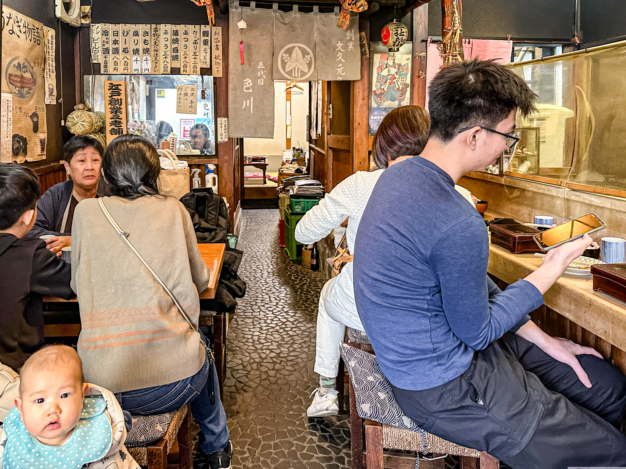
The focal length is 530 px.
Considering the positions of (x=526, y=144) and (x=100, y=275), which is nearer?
(x=100, y=275)

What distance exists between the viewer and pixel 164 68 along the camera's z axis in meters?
5.87

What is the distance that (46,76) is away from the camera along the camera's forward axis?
495 centimetres

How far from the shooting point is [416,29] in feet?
20.0

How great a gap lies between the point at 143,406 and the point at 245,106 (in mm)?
4365

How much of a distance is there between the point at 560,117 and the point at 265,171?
10.6 meters

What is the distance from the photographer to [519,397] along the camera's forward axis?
1.80 metres

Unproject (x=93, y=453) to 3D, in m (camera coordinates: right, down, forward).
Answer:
(-0.64, 0.64, 1.54)

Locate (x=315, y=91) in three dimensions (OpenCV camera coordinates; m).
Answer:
(0.05, -2.38, 8.80)

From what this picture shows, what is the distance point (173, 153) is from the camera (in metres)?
5.78

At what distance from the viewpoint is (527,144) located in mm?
3786

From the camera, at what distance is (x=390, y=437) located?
2.00 meters

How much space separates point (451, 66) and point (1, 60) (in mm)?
3567

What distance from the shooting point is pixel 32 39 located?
4614mm

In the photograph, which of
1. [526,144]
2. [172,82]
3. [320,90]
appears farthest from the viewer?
[320,90]

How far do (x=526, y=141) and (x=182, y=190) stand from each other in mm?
2999

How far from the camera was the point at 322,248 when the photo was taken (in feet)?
22.5

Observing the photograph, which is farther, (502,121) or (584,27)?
(584,27)

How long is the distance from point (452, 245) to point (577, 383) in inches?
38.1

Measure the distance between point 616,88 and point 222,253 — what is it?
258 cm

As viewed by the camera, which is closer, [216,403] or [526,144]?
[216,403]

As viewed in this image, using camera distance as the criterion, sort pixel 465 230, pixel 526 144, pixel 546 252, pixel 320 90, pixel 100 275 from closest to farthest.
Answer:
pixel 465 230 < pixel 100 275 < pixel 546 252 < pixel 526 144 < pixel 320 90

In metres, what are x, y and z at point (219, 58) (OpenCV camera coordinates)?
(-1.04, -1.96, 5.89)
